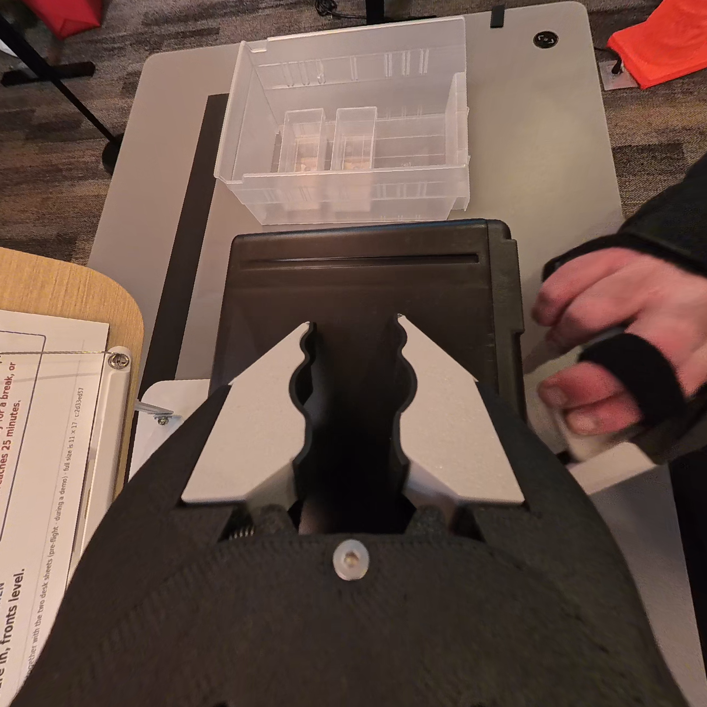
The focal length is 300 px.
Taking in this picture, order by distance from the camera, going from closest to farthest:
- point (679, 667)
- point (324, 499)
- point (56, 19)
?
point (324, 499) → point (679, 667) → point (56, 19)

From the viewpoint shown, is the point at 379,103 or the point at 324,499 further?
the point at 379,103

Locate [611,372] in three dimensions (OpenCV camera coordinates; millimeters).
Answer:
(125, 9, 143)

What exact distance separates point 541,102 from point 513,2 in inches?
65.38

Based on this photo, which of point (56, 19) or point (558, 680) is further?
point (56, 19)

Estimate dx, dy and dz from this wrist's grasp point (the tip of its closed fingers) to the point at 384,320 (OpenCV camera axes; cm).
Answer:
(1.6, -0.1, 0.2)

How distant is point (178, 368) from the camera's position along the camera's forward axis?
399mm

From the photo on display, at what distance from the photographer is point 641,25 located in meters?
1.171

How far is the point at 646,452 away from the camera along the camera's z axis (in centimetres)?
14.5

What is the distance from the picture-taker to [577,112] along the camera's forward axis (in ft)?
1.361

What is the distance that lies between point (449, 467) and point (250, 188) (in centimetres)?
39.0

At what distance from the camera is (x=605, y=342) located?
147mm

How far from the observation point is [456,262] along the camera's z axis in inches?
6.13

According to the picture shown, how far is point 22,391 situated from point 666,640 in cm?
56.1

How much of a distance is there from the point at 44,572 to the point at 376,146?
55.5cm

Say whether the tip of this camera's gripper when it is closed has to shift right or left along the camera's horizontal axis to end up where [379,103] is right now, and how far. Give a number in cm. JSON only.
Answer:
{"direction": "right", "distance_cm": 3.9}

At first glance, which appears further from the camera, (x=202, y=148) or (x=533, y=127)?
(x=202, y=148)

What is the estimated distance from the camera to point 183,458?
2.77 inches

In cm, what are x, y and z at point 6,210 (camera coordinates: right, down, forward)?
(-171.4, -70.7, 146.3)

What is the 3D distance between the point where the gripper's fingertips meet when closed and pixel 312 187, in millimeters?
268

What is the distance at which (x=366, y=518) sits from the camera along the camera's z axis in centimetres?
13.2

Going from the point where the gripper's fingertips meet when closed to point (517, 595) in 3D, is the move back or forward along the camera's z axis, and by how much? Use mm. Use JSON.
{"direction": "back", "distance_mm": 107}

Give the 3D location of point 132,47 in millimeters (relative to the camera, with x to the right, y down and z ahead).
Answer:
(-1225, -1692, 1641)

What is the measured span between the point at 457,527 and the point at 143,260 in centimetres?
54.3

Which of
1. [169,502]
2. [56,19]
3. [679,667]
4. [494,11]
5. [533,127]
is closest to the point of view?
[169,502]

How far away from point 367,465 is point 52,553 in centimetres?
20.8

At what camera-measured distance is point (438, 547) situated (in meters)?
0.051
